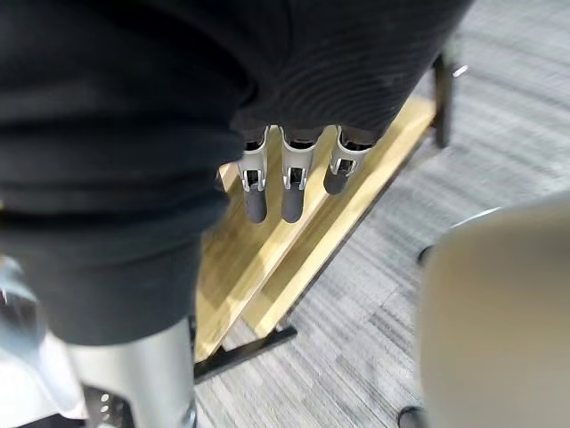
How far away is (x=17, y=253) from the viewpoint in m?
0.044

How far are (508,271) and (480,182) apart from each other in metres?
0.460

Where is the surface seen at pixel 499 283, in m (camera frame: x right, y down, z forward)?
(0.100, 0.026, 0.120)

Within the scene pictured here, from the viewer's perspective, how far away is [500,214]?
128mm

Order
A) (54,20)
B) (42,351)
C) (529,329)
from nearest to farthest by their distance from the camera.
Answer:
(54,20) < (529,329) < (42,351)

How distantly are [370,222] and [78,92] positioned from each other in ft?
1.895

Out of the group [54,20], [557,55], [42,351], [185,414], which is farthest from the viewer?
[557,55]

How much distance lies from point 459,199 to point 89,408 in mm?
586

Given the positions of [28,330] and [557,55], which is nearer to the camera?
[28,330]

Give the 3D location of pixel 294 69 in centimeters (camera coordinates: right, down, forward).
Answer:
(0.4, -3.6, 6.1)

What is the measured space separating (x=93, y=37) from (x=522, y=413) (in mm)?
185

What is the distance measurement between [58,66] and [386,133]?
1.684ft

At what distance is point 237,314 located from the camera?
40.0 cm

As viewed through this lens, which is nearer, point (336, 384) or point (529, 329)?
point (529, 329)

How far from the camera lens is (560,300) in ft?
0.349

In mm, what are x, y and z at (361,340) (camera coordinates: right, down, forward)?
(171, 235, 549)

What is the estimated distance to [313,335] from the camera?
0.600 metres

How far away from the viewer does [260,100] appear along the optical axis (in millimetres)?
70

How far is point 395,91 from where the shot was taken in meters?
0.071

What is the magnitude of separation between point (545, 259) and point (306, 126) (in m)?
0.117

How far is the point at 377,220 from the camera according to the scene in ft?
1.852

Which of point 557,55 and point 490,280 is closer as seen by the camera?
point 490,280

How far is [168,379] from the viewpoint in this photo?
0.194 feet
